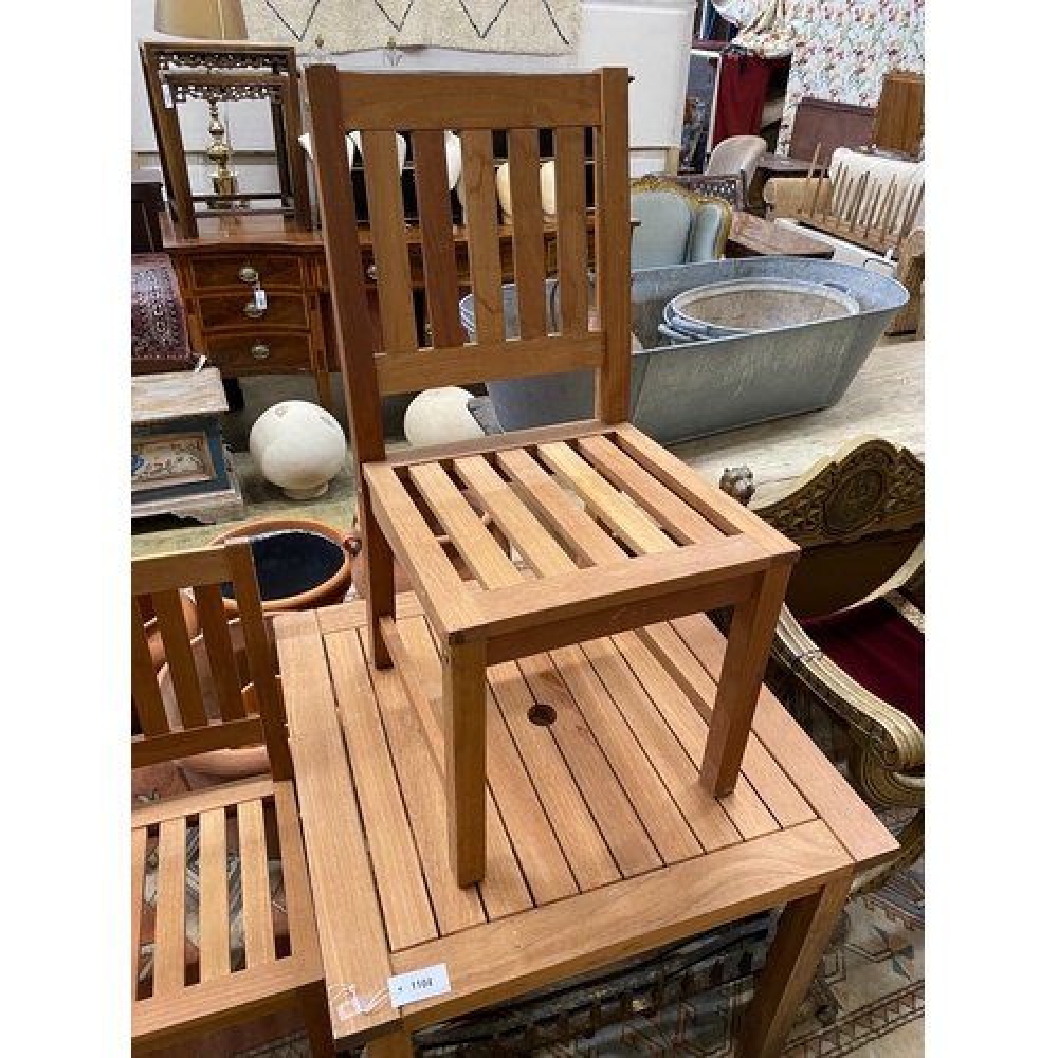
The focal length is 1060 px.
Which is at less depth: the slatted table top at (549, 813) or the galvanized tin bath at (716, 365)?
The slatted table top is nearer the lens.
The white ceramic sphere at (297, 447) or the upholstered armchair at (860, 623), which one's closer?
The upholstered armchair sits closer.
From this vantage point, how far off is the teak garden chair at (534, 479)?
The depth is 1.54 meters.
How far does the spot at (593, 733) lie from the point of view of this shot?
I'd say 1.68 meters.
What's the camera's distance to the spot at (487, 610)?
Approximately 1.29 meters.
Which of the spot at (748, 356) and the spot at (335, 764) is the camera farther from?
The spot at (748, 356) is deeper.
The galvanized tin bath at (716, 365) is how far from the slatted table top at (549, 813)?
Somewhere around 1.02 meters.
